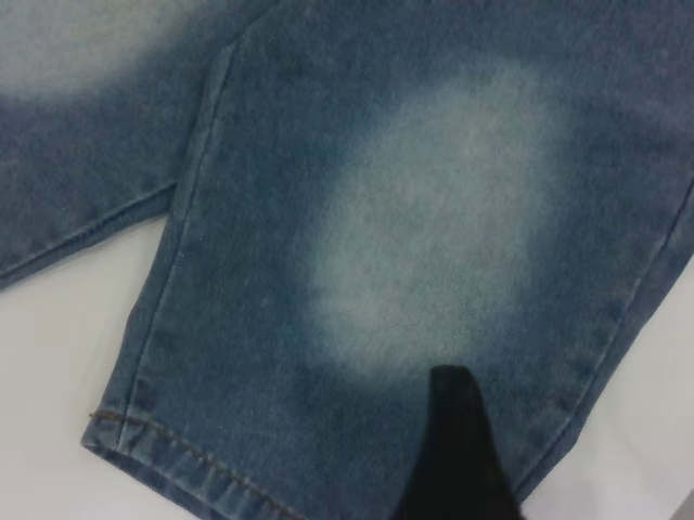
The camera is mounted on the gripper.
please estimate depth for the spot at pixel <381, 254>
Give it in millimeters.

328

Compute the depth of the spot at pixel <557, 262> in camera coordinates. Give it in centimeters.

32.9

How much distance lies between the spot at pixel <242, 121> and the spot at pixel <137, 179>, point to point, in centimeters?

6.1

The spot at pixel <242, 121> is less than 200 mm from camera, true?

no

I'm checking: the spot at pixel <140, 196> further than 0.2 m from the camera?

yes

